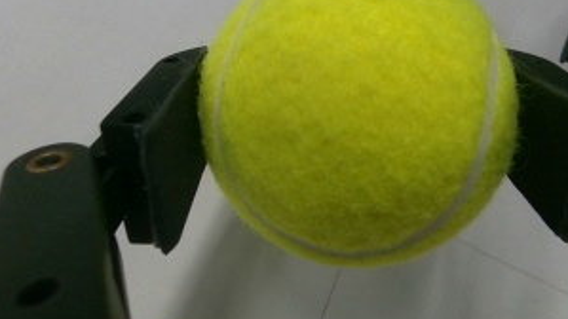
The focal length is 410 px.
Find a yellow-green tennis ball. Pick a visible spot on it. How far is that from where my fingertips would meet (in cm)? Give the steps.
Where the fingertips would meet: pixel (341, 94), depth ≈ 10.8 cm
Yellow-green tennis ball: pixel (358, 88), depth ≈ 7.5 cm
Ahead = object depth − fingertip depth = 7.5 − 10.8 = -3.3 cm
Right of the fingertips ≈ 0.2 cm
Down from the fingertips ≈ 0.0 cm
Straight-line distance = √(ahead² + right² + down²) = √((-3.3)² + 0.2² + 0.0²) = 3.3 cm
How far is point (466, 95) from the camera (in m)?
0.077
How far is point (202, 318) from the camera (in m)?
0.121
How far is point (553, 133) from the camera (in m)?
0.084
